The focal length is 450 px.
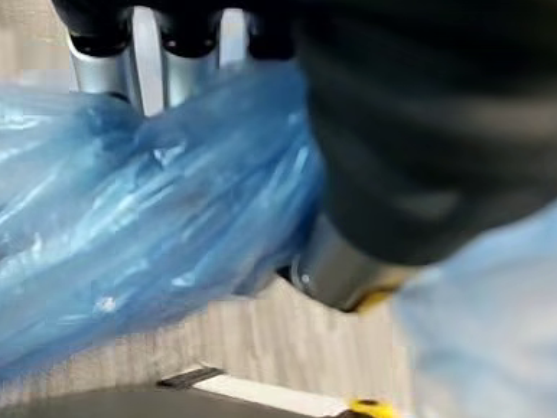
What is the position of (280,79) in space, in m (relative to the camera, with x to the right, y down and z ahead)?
(0.000, -0.031, 0.110)

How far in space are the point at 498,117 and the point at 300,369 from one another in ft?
3.043

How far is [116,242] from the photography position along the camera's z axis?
0.097 metres

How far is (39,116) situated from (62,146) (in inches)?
0.75

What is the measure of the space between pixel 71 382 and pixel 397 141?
70.8cm

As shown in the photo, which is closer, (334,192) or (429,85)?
(429,85)

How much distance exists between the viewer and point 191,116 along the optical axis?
4.46 inches

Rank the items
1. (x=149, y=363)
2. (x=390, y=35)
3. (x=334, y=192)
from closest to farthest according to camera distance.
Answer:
1. (x=390, y=35)
2. (x=334, y=192)
3. (x=149, y=363)

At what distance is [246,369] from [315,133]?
82.9cm

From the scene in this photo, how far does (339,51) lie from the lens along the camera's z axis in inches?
2.48

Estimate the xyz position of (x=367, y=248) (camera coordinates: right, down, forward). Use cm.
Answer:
(1.7, 0.8, 8.7)

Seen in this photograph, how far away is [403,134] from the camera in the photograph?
6.3cm

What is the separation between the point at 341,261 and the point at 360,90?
0.043m

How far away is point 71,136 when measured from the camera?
0.371ft

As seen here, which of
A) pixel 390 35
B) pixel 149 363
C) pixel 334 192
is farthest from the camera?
pixel 149 363

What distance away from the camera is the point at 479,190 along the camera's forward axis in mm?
67

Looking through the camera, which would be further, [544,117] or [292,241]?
[292,241]

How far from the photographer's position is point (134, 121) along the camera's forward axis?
0.383 ft

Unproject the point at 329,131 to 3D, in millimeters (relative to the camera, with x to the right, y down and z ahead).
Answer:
(8, -13, 74)

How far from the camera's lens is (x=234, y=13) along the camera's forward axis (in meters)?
0.099

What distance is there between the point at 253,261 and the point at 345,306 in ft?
0.093

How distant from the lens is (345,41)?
61 millimetres

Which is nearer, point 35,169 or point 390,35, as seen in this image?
point 390,35
